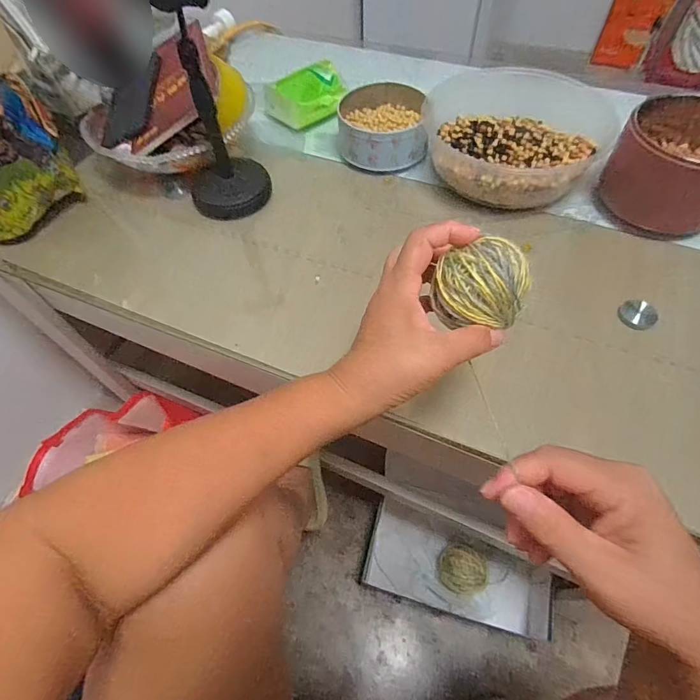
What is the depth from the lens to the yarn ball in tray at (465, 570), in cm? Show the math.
Opposite edges: (462, 544), (462, 596)
Real span across the line of sight ~ 9.4 cm
Apparent span = 596 - 544 = 52 px
Focal length ~ 420 px
Depth = focal length * real span / apparent span = 420 * 9.4 / 52 = 75.9 cm
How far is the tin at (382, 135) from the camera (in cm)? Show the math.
Opposite edges: (384, 82), (384, 174)
Real span across the line of sight ~ 13.2 cm
Apparent span = 174 - 82 = 92 px
Depth = focal length * real span / apparent span = 420 * 13.2 / 92 = 60.3 cm
